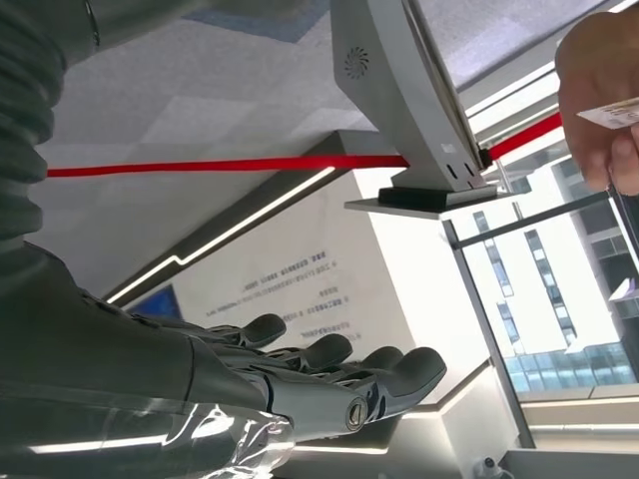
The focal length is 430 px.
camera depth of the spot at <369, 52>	126 cm
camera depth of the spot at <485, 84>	339 cm
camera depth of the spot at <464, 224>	402 cm
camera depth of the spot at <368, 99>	128 cm
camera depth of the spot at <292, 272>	383 cm
